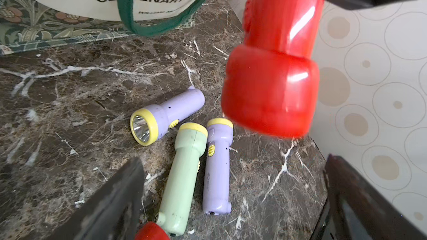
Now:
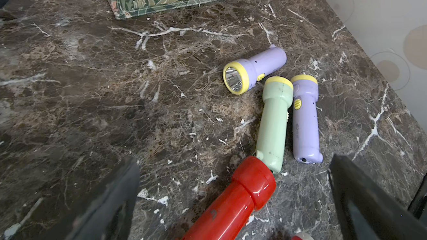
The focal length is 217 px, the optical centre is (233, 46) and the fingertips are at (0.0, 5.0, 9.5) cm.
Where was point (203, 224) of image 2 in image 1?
out of view
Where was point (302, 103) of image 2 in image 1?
[215, 149]
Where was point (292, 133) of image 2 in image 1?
[203, 183]
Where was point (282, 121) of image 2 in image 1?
[191, 174]
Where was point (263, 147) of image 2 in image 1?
[166, 208]
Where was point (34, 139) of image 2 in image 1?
out of view
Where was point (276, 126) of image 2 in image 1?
[183, 180]
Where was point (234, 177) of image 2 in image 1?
out of view
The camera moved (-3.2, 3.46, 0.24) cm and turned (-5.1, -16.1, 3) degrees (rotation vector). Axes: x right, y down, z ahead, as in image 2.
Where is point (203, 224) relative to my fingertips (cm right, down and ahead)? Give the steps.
In image 1: out of view, so can't triangulate
Depth ≈ 20.6 cm
Right of the camera ≈ -2.8 cm
Down from the camera ≈ 15.9 cm
Offset = (right, down, depth) − fingertips = (-2.8, 15.9, 20.6) − (0.0, 5.0, 9.5) = (-2.8, 10.9, 11.1) cm
Between the fingers? no
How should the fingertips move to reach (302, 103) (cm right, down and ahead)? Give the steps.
In image 1: (215, 149)
Lens distortion: small, but non-square pixels can throw off triangulation
Depth ≈ 33.7 cm
Right of the camera ≈ 10.6 cm
Down from the camera ≈ 8.3 cm
Offset = (right, down, depth) − fingertips = (10.6, 8.3, 33.7) − (0.0, 5.0, 9.5) = (10.6, 3.3, 24.2) cm
Between the fingers? no
